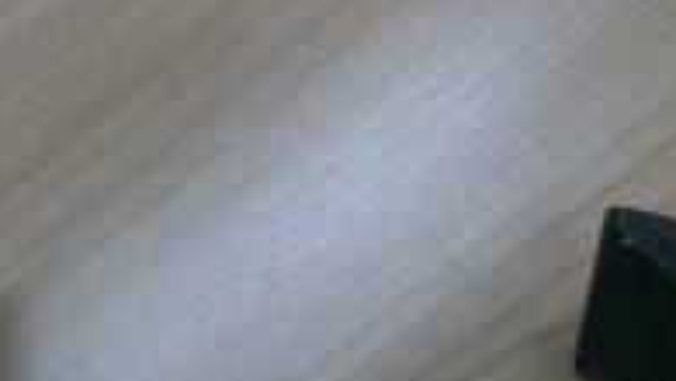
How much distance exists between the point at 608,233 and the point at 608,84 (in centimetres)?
4.4

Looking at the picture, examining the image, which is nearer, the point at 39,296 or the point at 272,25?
the point at 39,296

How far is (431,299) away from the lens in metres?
0.109

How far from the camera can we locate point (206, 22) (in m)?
0.127

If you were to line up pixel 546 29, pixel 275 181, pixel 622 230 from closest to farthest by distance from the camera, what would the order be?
1. pixel 622 230
2. pixel 275 181
3. pixel 546 29

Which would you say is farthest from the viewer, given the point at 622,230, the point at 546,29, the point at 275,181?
the point at 546,29

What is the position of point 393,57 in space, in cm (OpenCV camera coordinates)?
(0.8, -2.2, 12.8)

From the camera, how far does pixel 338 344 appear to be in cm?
10.4

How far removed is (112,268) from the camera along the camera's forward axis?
0.104 m

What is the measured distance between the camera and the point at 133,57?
0.122m

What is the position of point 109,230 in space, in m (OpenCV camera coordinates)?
(-0.034, 0.006, 0.107)

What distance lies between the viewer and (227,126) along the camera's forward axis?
0.387ft

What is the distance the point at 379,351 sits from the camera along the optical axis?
0.104 metres

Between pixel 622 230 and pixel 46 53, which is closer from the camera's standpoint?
pixel 622 230

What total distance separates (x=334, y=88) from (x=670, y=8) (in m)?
0.060

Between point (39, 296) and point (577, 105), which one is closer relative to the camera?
point (39, 296)

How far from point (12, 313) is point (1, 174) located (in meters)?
0.023

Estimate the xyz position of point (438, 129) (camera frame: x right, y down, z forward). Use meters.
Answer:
(0.015, -0.009, 0.123)

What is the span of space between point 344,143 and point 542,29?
4.1 centimetres

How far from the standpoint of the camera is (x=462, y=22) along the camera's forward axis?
5.25 inches

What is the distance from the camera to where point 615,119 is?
0.127 metres
